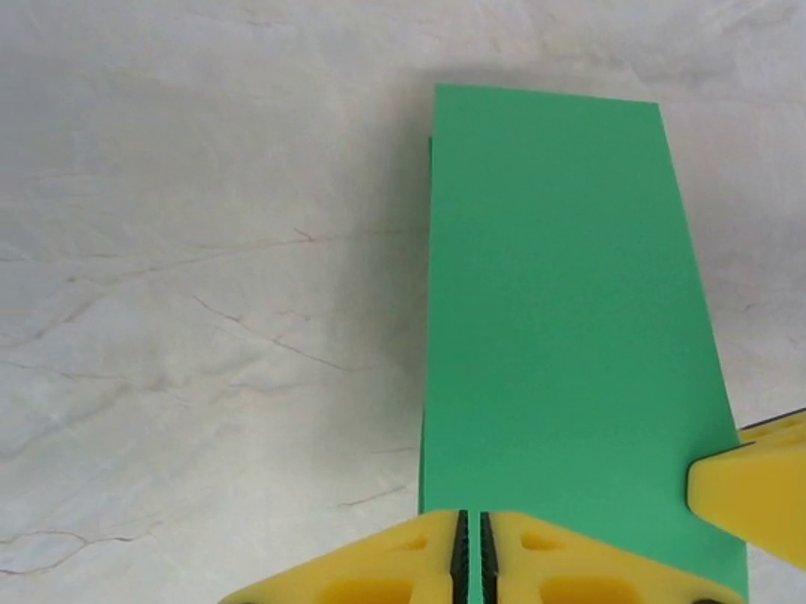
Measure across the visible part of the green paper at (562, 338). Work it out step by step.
Physical size ≈ 9.1 cm
Opposite edges: (428, 334), (713, 343)
Size in the image = √((713 − 428)² + (343 − 334)²) = 285 px
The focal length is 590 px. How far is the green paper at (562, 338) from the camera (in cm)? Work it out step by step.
Distance from the camera = focal length × physical size ÷ size in the image = 590 × 9.1 ÷ 285 = 18.8 cm
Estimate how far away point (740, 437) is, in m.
0.186
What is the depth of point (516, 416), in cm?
17.1
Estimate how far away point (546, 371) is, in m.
0.176
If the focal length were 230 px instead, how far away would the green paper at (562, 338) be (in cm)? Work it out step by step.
Distance from the camera = focal length × physical size ÷ size in the image = 230 × 9.1 ÷ 285 = 7.3 cm
